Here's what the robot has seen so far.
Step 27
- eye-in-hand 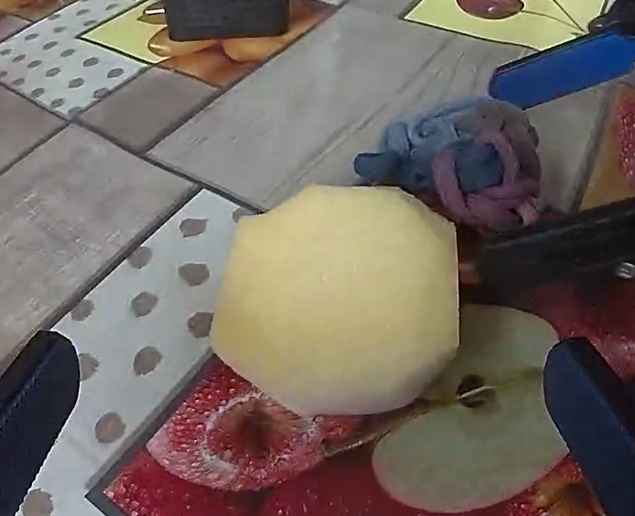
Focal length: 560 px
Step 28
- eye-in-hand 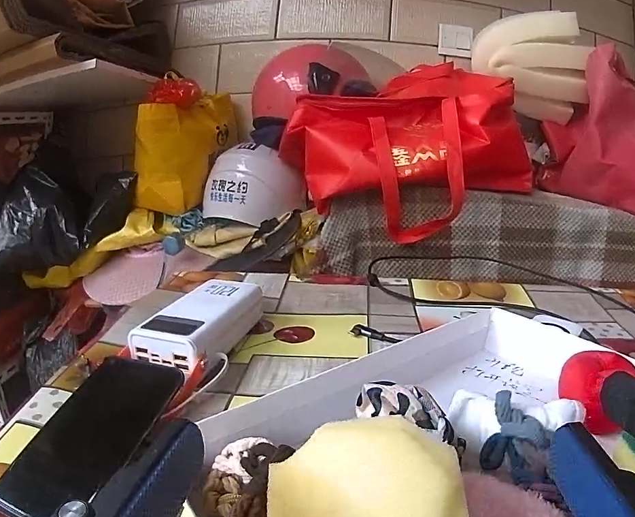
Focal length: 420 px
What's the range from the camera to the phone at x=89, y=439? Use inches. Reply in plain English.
It's roughly 8.3 inches from the lens.

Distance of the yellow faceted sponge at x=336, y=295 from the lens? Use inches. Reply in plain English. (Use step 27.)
The yellow faceted sponge at x=336, y=295 sits about 5.3 inches away.

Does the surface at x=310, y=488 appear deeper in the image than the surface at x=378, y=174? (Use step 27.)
No.

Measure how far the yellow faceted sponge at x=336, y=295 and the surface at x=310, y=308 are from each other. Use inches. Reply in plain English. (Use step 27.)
My estimate is 0.3 inches.

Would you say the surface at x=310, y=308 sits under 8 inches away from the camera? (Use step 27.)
Yes.

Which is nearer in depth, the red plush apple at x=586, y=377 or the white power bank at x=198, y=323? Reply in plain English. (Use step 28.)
It looks like the red plush apple is nearer.

